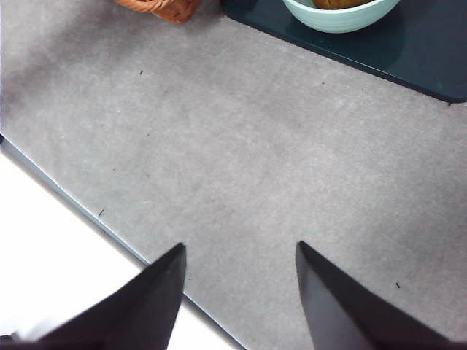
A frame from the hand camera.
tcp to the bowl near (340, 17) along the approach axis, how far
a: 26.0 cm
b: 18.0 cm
b
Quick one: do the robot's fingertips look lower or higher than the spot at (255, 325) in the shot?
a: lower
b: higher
b
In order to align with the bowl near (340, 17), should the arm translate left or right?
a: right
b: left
a
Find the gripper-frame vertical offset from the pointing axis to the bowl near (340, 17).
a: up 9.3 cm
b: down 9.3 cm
a
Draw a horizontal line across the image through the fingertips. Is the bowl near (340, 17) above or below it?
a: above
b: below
a
